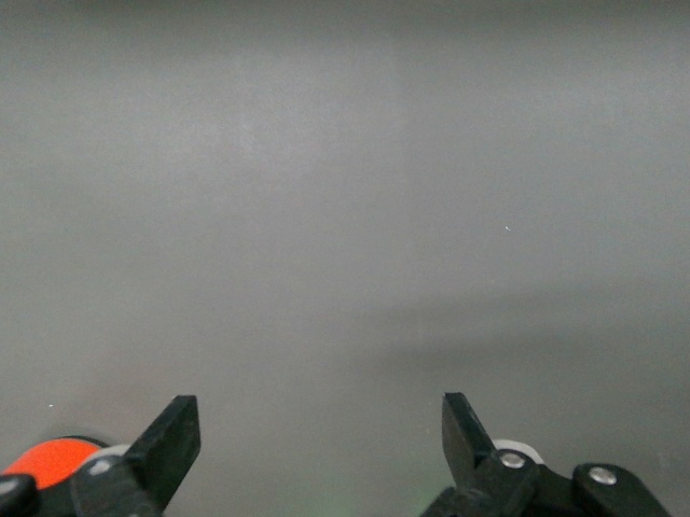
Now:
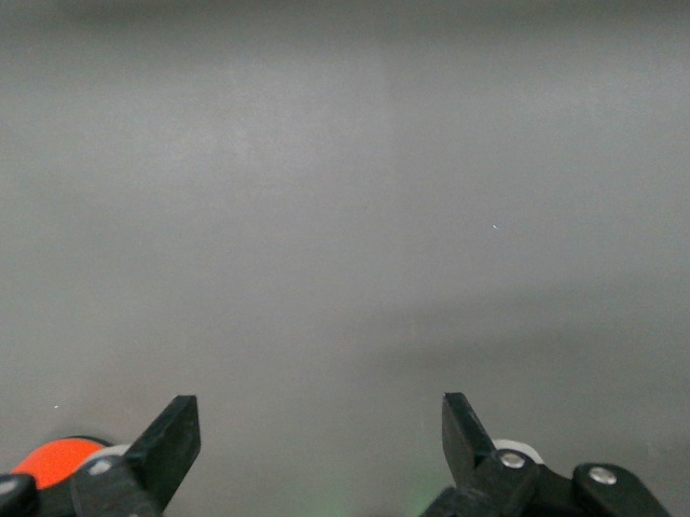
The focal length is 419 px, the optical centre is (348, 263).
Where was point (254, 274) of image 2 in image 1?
[258, 272]
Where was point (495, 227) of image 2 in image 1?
[507, 229]
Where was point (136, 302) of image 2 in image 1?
[135, 299]
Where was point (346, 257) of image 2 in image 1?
[353, 257]
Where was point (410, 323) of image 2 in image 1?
[417, 326]
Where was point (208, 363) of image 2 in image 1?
[209, 363]
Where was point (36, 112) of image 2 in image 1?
[33, 100]
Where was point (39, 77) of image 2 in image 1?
[37, 63]
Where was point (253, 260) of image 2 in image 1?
[257, 258]
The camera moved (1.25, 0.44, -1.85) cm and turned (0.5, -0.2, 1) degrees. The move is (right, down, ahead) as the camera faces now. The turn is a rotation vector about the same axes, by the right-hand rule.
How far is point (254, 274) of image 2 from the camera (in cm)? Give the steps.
Match in image 1: (258, 272)
Lens distortion: small
With the camera's turn undone = (258, 272) rotated by (-0.5, 0.2, -1) degrees = (260, 277)
Parallax in x = 260 - 254 = 6 px, too small to triangulate
Depth ≈ 61.6 cm
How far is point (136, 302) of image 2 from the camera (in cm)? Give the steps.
Match in image 1: (135, 299)
Lens distortion: small
With the camera's turn undone = (135, 299) rotated by (-0.5, 0.2, -1) degrees = (137, 306)
Parallax in y = 306 - 302 = 4 px, too small to triangulate
Depth ≈ 62.1 cm
